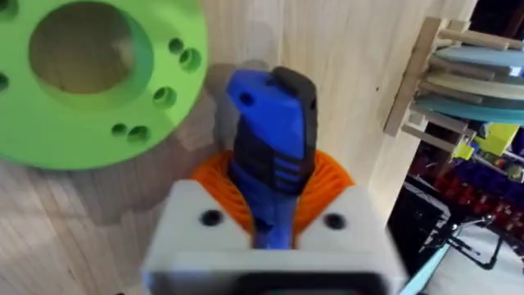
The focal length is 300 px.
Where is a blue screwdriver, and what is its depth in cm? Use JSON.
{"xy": [270, 139], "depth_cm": 16.5}
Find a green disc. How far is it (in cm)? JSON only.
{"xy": [91, 74], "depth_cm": 11.5}
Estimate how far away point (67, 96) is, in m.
0.111
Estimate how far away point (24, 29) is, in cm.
8.4
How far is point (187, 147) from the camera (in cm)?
16.9
